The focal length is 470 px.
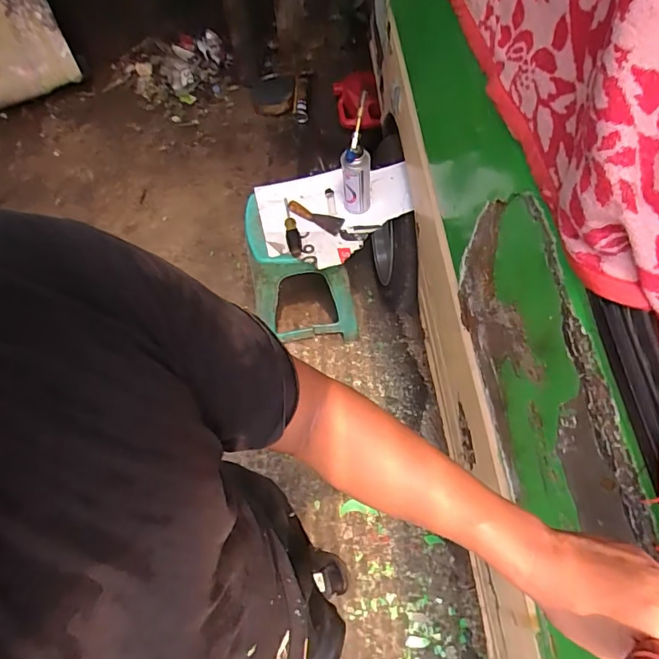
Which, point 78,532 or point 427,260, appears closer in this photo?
point 78,532

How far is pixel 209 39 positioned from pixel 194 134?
1.715ft

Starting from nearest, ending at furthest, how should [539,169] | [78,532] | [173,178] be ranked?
1. [78,532]
2. [539,169]
3. [173,178]

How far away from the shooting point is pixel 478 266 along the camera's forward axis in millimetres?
765

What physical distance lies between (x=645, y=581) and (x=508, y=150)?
1023 mm

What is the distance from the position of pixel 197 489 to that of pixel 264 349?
131 millimetres

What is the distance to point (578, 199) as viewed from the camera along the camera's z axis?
44.2 centimetres

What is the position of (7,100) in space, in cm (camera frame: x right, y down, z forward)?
(-130.5, -92.7, 189.1)

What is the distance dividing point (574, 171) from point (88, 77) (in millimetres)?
2260

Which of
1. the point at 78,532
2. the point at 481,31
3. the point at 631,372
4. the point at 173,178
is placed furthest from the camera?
the point at 173,178

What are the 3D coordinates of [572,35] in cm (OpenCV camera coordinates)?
(25.6, -31.1, 49.3)

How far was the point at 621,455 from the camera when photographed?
468mm

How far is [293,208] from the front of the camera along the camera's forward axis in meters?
1.158

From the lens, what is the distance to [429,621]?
1.202 meters

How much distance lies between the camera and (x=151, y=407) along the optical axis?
235 mm

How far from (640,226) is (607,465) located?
0.245 m

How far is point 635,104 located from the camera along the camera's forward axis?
381mm

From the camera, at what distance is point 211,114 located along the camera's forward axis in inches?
76.32

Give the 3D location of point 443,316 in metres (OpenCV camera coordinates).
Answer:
(0.253, -0.029, 1.031)

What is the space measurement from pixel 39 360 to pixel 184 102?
2.053 meters

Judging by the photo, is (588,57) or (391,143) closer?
(588,57)

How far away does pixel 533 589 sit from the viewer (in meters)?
0.340

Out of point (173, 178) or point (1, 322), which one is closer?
point (1, 322)
